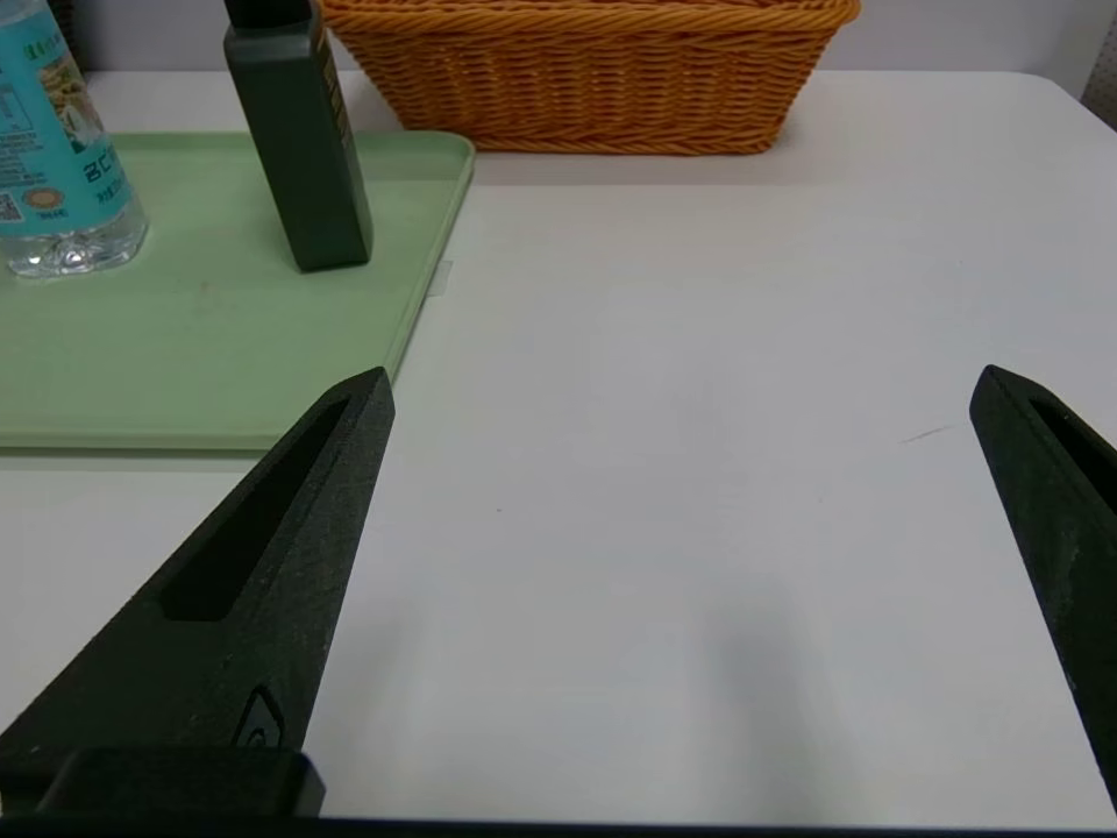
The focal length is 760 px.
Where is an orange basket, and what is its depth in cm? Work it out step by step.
Pixel: (600, 77)
Edge pixels: (369, 77), (806, 77)
Span in pixels = 806 - 369 = 437 px
Physical span ≈ 24.0 cm
Distance = focal length · physical span / span in pixels = 760 · 24.0 / 437 = 41.7 cm
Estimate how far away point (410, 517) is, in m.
0.240
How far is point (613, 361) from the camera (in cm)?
29.9
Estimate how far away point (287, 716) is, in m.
0.080
